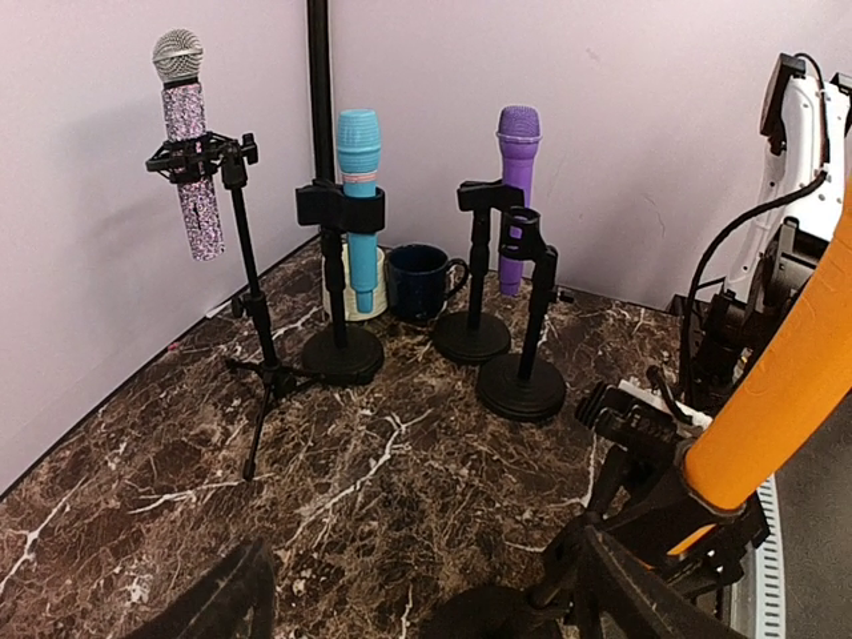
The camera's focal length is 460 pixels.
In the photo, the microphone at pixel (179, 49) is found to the left of the gripper.
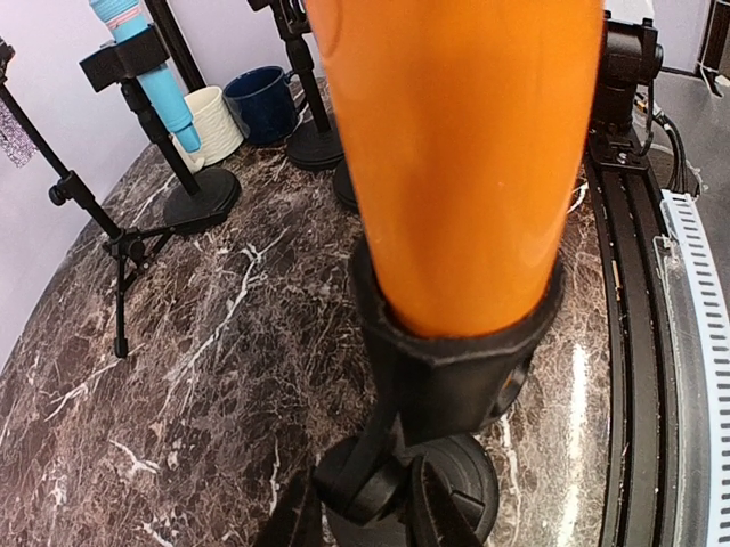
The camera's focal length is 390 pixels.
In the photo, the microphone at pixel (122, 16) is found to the left of the gripper.
